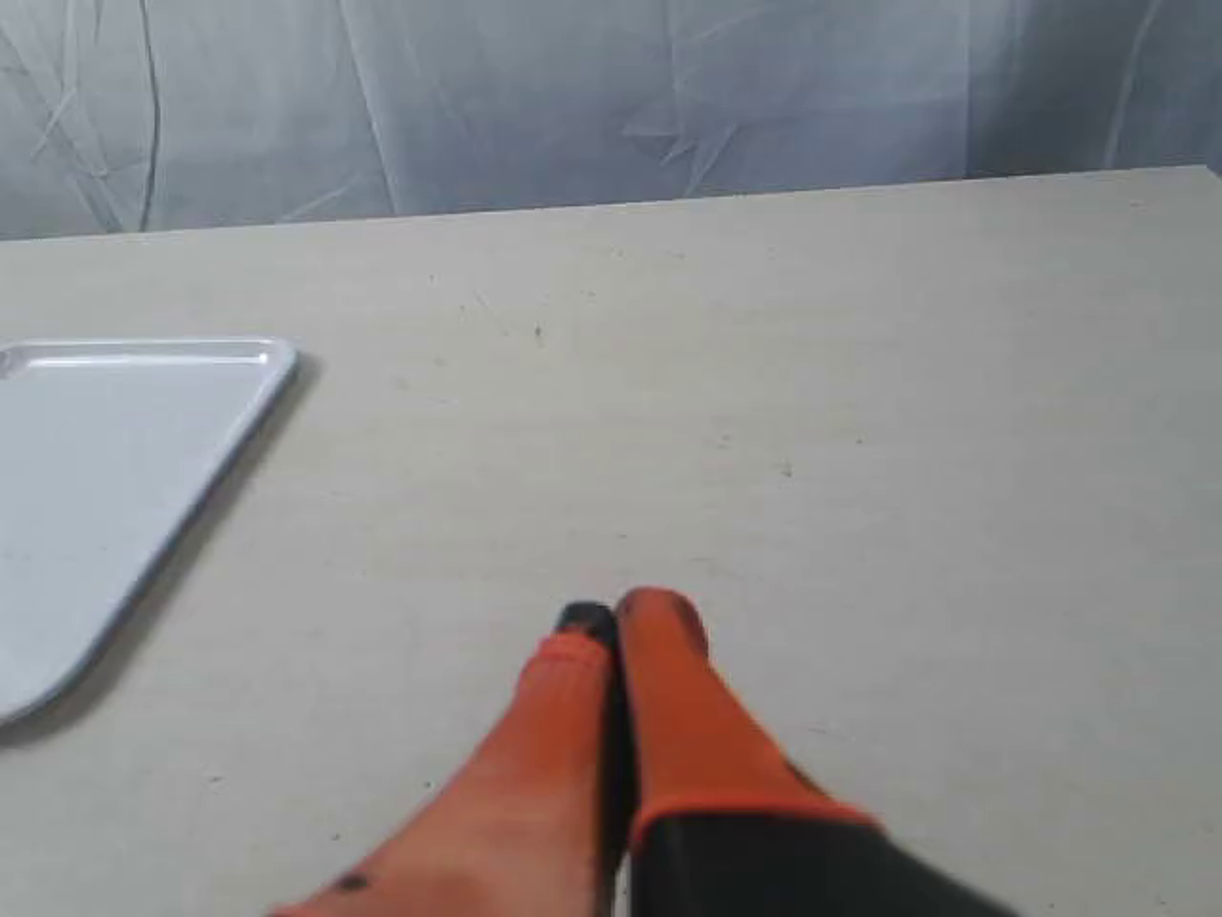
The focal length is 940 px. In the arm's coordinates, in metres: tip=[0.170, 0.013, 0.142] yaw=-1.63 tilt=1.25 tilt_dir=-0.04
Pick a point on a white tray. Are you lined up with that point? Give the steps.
White tray: pixel (121, 430)
Spot straight below the gripper: below the image
Offset right in the image ~ -0.252 m
Offset up in the image ~ 0.299 m
Image right, in the arm's axes = (cos(yaw), sin(yaw)) = (cos(-1.63), sin(-1.63)) = (-0.059, -0.998)
Image up, in the arm's axes = (-sin(yaw), cos(yaw)) = (0.998, -0.059)
Move = offset right * image right + offset up * image up = -0.252 * (-0.059, -0.998) + 0.299 * (0.998, -0.059) = (0.313, 0.234) m
New position = tip + move = (0.170, 0.013) + (0.313, 0.234) = (0.483, 0.247) m
Length of the move = sqrt(0.313**2 + 0.234**2) = 0.391 m
Lined up (within 0.02 m)? 0.391 >= 0.02, so no
